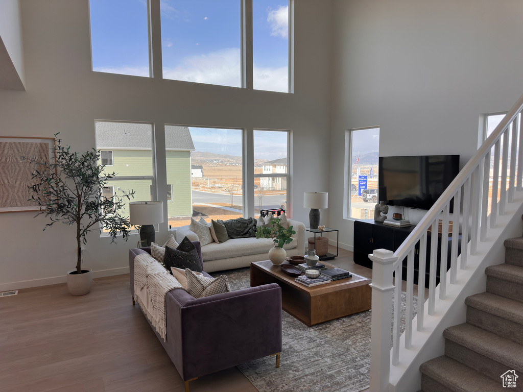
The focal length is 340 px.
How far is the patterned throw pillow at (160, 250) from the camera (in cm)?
358.8
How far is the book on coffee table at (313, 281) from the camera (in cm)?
350.3
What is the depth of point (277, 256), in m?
4.043
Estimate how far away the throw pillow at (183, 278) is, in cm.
299.4
